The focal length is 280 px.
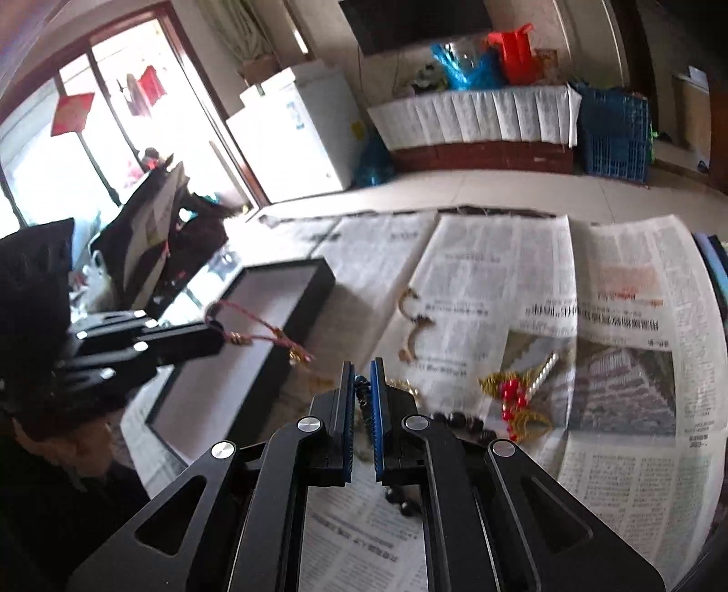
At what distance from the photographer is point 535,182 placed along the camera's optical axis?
114.9cm

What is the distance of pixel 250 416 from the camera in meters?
0.240

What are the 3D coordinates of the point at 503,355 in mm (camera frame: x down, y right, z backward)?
(47, 120, -219)

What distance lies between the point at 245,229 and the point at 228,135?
66.80 inches

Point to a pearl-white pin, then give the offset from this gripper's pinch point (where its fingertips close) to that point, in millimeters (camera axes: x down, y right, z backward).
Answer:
(544, 371), offset (21, 145, -60)

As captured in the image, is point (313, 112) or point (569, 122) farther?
point (313, 112)

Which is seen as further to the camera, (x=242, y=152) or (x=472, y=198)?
(x=242, y=152)

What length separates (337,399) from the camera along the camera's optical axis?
92 millimetres

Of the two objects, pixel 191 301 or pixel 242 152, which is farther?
pixel 242 152

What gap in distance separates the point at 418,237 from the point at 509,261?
0.434 ft

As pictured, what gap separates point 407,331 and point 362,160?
1.808 metres

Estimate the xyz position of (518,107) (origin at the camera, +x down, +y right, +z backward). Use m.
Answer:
(-0.957, 0.763, -0.982)

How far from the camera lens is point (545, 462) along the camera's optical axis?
143 mm

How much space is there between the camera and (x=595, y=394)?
0.519ft

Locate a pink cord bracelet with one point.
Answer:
[255, 326]

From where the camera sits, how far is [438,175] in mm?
1506

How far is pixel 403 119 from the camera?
1.371 metres

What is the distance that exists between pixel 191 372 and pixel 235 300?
0.442 feet

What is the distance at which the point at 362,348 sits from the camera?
0.926 ft
